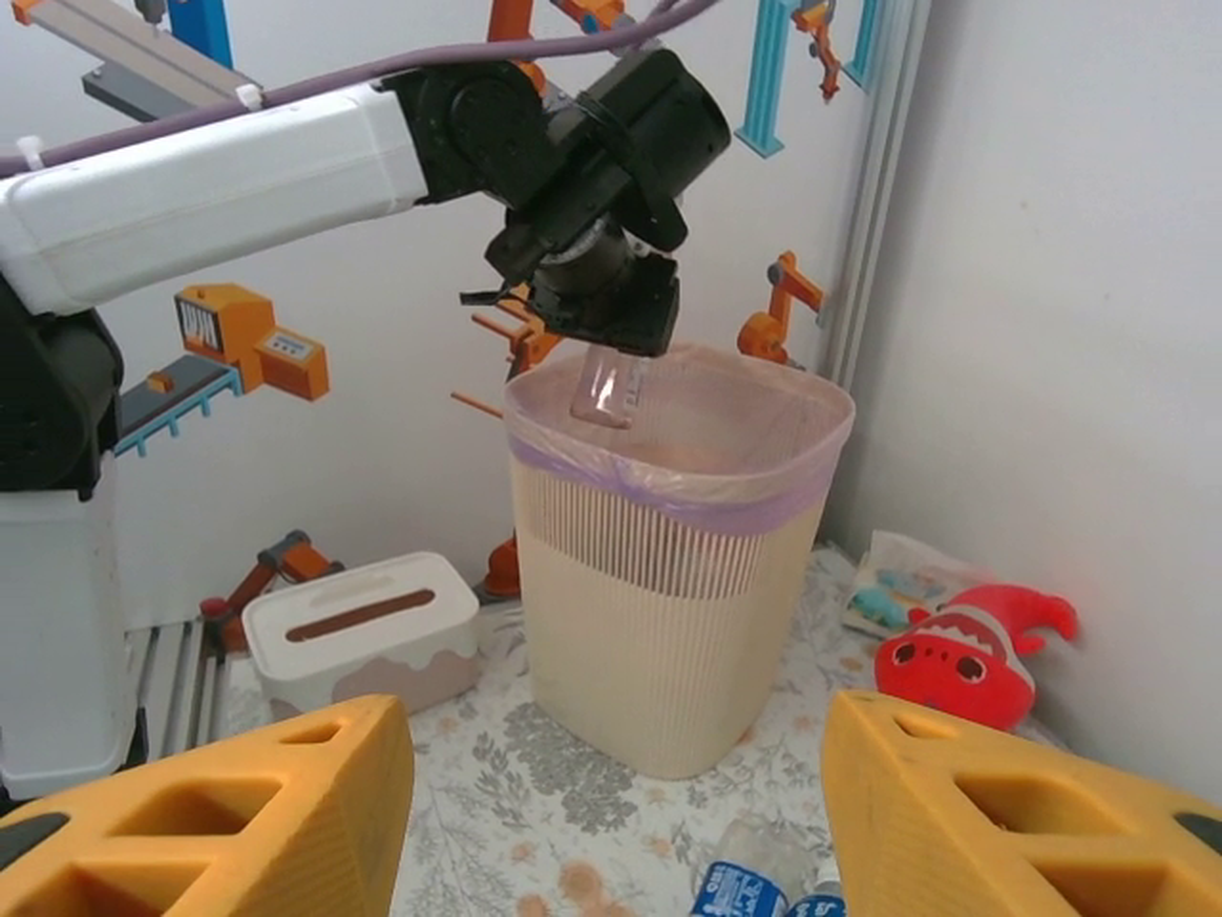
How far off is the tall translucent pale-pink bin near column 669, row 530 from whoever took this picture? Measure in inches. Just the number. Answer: 19.8
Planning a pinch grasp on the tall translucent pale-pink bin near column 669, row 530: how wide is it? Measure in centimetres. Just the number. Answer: 23.5
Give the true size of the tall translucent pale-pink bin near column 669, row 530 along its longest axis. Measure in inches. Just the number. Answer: 14.5
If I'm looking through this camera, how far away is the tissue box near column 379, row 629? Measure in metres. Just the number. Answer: 0.648
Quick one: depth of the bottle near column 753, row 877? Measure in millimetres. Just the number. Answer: 494
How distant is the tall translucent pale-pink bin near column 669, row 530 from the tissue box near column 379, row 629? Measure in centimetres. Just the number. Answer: 29.7
